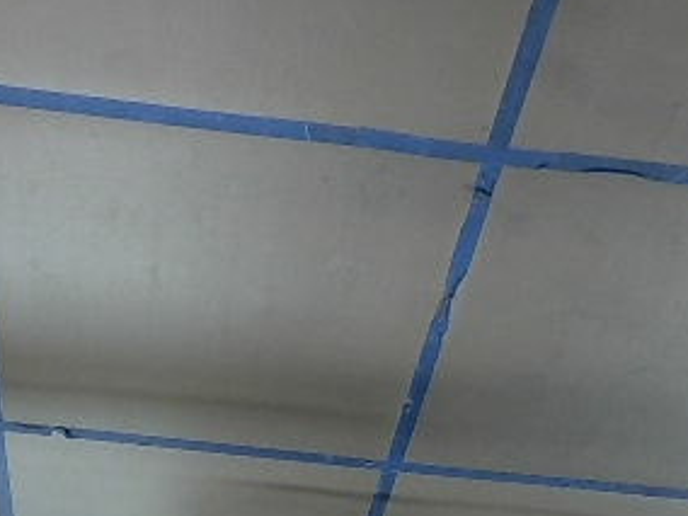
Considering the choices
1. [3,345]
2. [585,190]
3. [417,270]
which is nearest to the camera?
[585,190]

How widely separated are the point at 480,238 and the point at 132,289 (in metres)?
0.176

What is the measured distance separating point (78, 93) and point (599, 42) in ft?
0.711

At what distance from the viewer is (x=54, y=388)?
2.034ft

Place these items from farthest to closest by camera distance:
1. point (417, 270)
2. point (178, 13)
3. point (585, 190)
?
point (417, 270)
point (585, 190)
point (178, 13)

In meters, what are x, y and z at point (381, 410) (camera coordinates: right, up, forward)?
(0.021, -0.086, 0.632)

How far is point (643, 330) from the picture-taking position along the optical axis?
58.5cm

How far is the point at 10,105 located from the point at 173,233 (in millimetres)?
98

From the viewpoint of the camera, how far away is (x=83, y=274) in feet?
1.834

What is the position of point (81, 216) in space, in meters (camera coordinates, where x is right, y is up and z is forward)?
(-0.125, 0.020, 0.532)

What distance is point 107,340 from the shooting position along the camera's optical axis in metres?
0.592

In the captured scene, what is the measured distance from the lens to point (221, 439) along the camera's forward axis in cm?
65.1

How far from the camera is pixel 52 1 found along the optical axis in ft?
1.489

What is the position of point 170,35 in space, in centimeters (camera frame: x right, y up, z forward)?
(-7.1, 9.0, 46.5)

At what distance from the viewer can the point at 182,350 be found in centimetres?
59.7

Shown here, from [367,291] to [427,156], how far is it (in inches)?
3.52

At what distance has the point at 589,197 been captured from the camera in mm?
525

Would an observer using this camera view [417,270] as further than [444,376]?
No

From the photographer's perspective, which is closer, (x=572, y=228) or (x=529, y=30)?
(x=529, y=30)

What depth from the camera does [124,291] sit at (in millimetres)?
567

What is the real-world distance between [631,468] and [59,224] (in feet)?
1.190

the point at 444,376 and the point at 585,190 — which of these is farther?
the point at 444,376

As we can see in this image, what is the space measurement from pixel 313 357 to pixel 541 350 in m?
0.120
